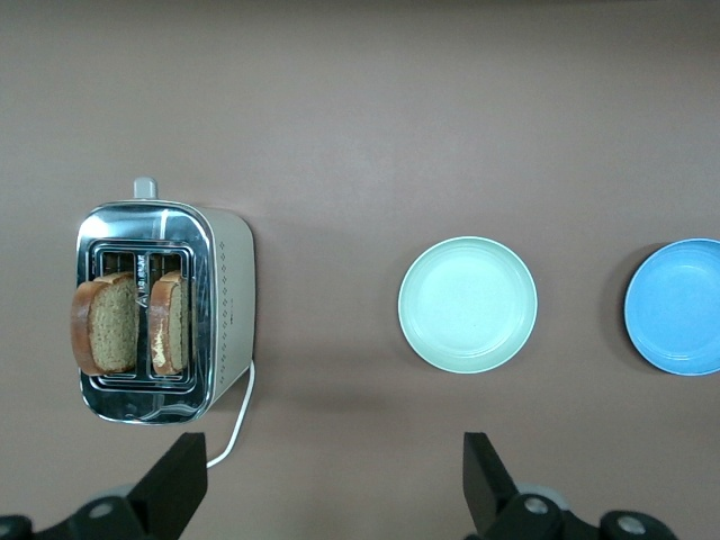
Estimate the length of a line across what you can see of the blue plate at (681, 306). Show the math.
Physical size: about 18.9 cm
Edge pixels: (671, 243), (671, 372)
Size in the image = 372 - 243 = 129 px
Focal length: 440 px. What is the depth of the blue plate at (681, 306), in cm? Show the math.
Distance from the camera = focal length * physical size / size in the image = 440 * 18.9 / 129 = 64.5 cm
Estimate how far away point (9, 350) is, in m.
0.669
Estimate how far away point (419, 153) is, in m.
0.628
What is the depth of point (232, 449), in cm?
67.4
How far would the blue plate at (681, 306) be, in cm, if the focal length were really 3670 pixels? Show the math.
Distance from the camera = focal length * physical size / size in the image = 3670 * 18.9 / 129 = 537.7 cm
